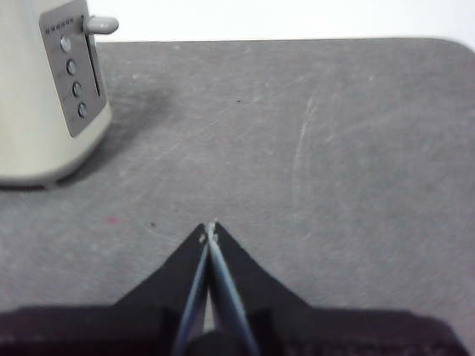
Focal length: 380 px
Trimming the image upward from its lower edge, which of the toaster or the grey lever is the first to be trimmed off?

The toaster

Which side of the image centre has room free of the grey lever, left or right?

Right

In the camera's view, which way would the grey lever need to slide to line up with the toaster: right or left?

Left

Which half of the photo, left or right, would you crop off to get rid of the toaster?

Left

